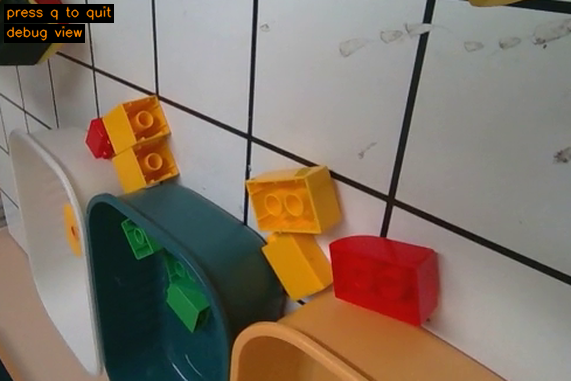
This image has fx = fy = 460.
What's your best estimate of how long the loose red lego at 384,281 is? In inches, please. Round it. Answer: 2
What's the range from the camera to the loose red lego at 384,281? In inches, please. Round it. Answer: 9
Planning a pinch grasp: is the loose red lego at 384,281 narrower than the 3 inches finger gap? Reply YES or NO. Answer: YES
